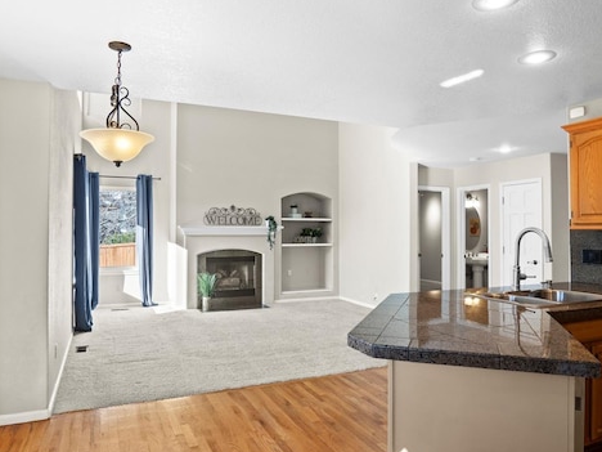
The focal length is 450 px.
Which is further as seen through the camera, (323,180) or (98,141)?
(323,180)

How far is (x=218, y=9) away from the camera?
213 cm

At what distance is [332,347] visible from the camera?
523 centimetres

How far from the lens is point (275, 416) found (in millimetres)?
3271

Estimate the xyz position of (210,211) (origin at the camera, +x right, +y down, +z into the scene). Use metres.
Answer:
(-1.64, -0.26, 8.20)

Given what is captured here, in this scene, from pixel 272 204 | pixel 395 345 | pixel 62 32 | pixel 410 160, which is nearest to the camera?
pixel 395 345

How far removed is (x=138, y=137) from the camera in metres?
3.00

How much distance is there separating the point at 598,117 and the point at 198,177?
20.7ft

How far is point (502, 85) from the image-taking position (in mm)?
3304

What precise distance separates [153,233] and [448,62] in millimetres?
6382

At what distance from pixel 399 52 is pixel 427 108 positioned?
54.7 inches

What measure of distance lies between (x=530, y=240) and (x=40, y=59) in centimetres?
605

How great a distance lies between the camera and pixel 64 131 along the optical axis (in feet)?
14.2

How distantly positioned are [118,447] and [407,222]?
525 centimetres

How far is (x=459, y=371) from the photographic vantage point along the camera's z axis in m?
1.64

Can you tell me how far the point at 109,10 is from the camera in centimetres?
215

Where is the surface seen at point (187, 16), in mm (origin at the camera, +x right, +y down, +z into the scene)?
(-554, -1021, 2203)

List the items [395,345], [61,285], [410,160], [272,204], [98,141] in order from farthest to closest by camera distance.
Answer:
[272,204] → [410,160] → [61,285] → [98,141] → [395,345]

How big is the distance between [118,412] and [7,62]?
8.23 ft

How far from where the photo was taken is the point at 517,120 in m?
4.30

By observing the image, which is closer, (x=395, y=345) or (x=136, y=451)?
(x=395, y=345)

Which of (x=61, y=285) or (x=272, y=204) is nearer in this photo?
(x=61, y=285)

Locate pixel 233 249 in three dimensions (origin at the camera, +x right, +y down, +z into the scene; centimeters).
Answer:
(-122, 42, 818)
